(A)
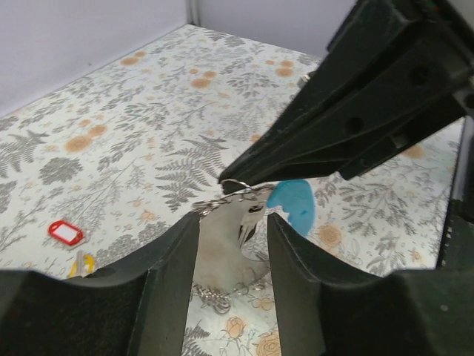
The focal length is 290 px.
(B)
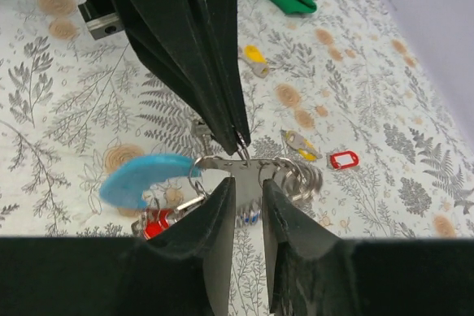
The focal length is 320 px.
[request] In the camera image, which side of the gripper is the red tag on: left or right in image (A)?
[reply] left
